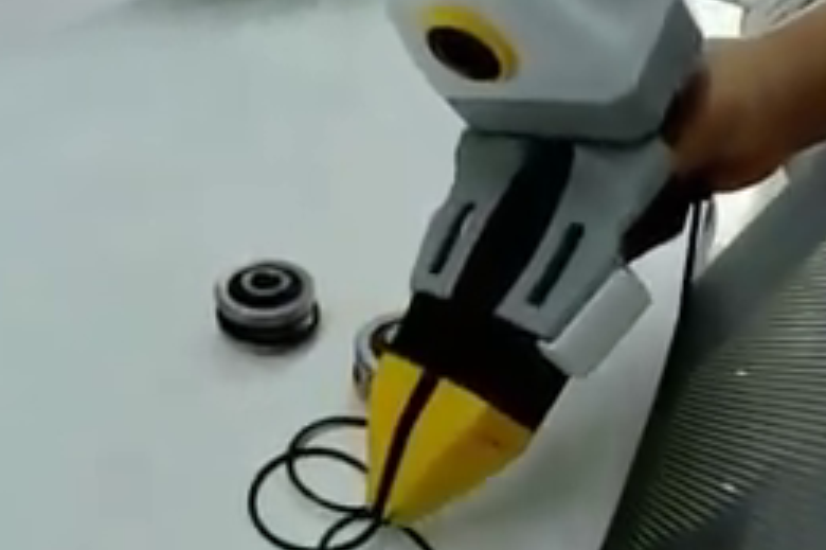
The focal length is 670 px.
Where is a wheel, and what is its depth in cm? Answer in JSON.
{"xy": [268, 297], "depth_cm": 26.4}
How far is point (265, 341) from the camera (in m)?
0.264
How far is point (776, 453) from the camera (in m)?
0.214
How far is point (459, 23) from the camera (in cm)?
15.9
